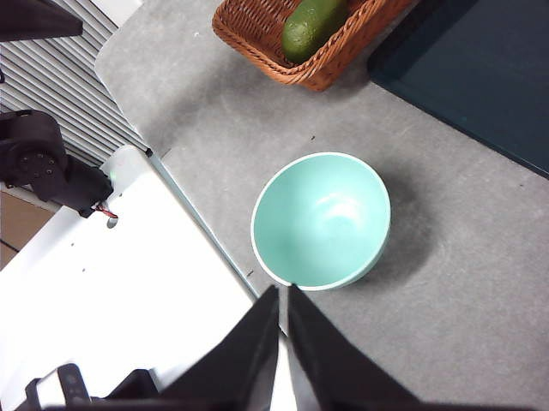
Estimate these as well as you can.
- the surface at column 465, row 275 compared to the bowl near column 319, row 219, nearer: the surface at column 465, row 275
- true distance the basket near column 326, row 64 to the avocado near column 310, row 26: 0.051 metres
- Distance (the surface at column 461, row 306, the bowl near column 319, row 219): 0.141 metres
